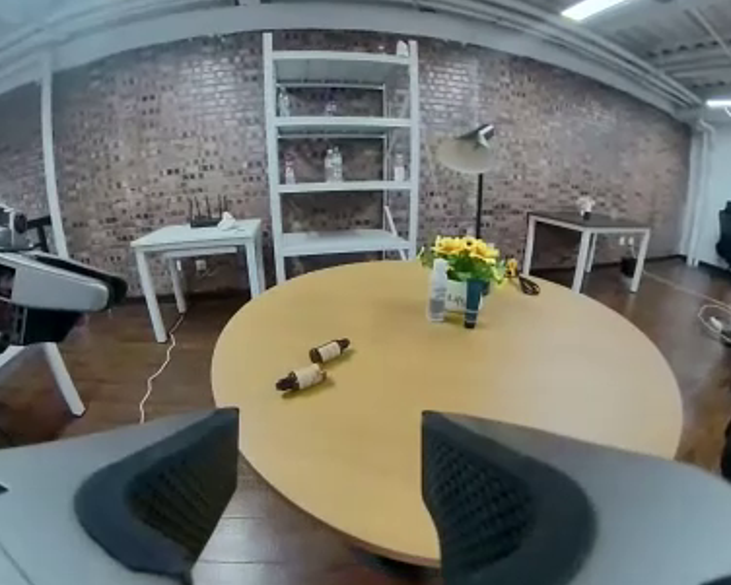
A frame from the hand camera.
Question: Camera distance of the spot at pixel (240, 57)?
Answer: Around 186.0cm.

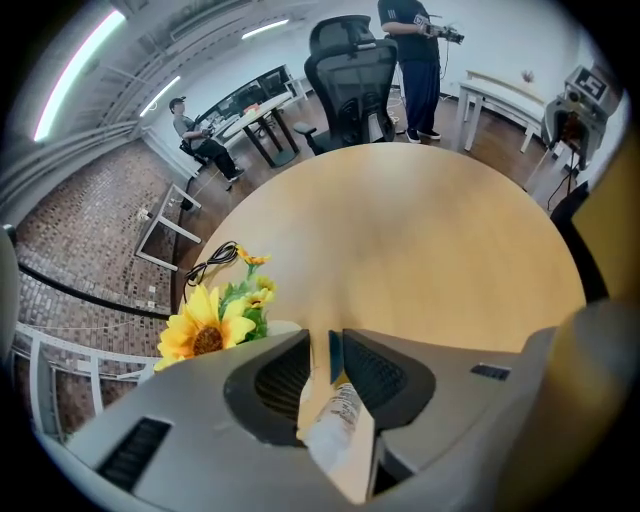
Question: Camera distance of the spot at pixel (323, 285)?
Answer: Around 23.4cm.

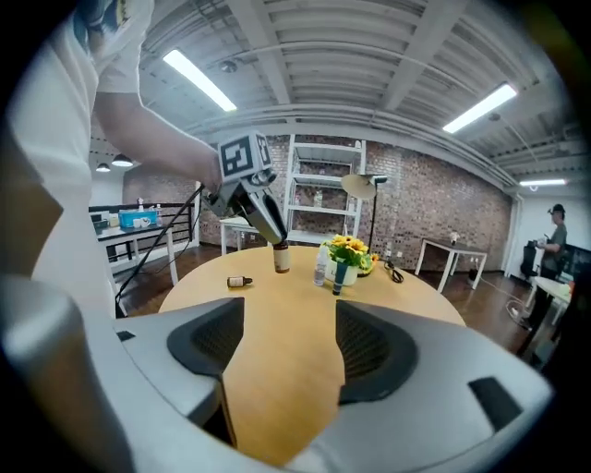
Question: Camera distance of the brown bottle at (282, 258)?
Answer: Around 25.4cm.

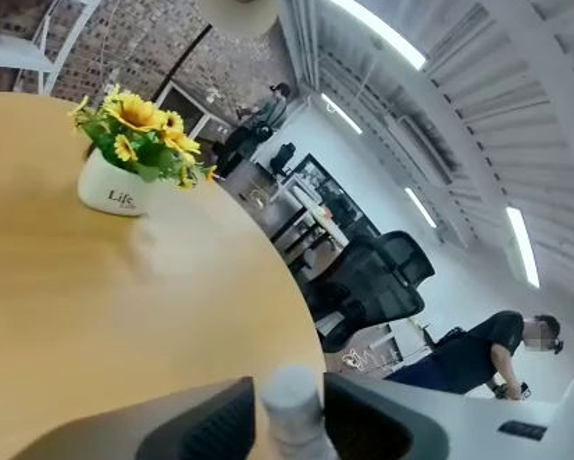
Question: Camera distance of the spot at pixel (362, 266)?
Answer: Around 94.5cm.

